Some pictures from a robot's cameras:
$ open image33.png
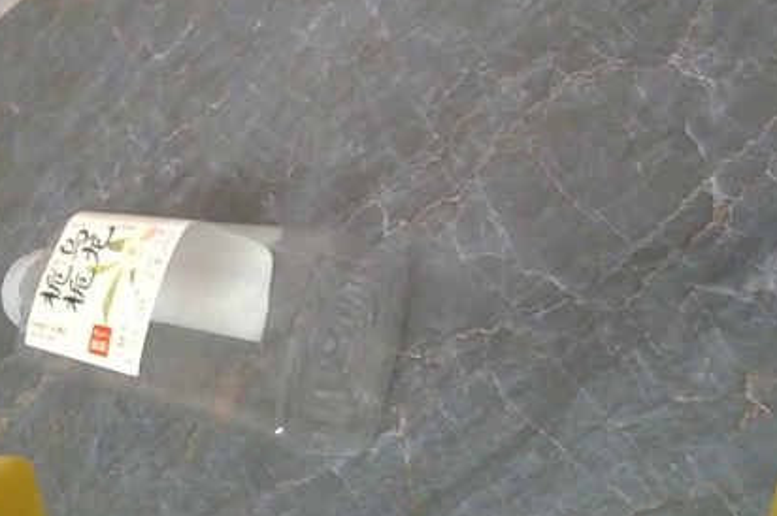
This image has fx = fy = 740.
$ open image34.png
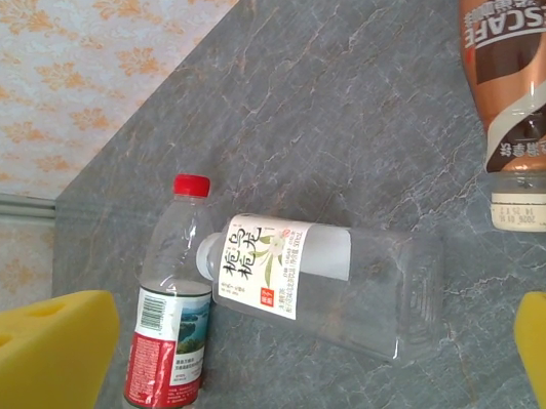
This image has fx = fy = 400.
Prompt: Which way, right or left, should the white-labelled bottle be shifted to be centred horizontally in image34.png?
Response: left

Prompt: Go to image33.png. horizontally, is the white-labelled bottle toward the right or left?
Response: left

